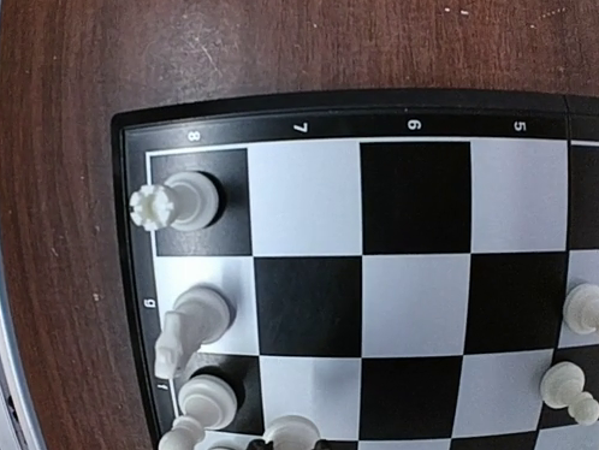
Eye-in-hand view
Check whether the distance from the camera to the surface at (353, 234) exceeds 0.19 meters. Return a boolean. false
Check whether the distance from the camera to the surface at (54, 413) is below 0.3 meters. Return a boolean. true
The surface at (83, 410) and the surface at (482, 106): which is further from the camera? surface at (83, 410)
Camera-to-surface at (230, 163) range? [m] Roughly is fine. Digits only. 0.12
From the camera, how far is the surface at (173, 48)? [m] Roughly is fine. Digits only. 0.13
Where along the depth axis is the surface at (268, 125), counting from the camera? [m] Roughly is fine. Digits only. 0.11
